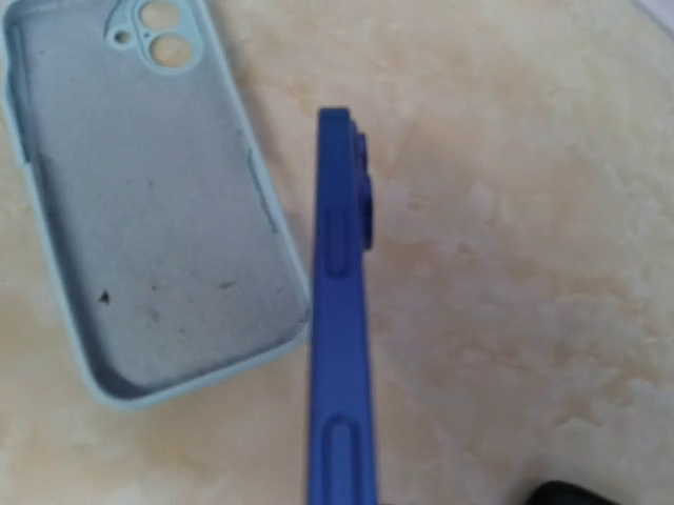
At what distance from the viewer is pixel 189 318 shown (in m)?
0.17

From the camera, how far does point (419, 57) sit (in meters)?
0.23

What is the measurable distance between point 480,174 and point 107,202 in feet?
0.49

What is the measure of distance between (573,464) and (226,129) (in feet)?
0.64

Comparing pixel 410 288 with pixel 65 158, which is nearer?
pixel 65 158

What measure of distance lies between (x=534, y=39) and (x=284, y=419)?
225 mm

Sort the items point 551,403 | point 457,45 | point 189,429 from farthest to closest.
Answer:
1. point 457,45
2. point 551,403
3. point 189,429

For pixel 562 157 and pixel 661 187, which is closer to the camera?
pixel 562 157

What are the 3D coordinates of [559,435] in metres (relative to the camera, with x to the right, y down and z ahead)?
(0.095, 0.076, 0.207)

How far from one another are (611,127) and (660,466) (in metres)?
0.17

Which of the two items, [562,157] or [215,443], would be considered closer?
[215,443]

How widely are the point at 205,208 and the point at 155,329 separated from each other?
0.04m

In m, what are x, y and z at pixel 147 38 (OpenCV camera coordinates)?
(-0.069, -0.081, 0.189)

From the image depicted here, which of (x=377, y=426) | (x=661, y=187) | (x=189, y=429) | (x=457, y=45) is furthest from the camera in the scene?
(x=661, y=187)

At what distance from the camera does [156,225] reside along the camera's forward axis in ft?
0.57

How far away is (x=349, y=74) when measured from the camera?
0.21 m

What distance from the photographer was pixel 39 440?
146mm

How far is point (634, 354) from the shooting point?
0.759ft

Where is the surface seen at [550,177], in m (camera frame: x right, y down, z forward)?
(0.102, -0.035, 0.239)

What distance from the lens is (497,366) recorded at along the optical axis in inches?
8.06

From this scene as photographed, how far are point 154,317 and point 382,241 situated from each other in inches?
3.42

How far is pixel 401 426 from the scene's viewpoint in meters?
0.19

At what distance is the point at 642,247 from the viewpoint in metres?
0.25
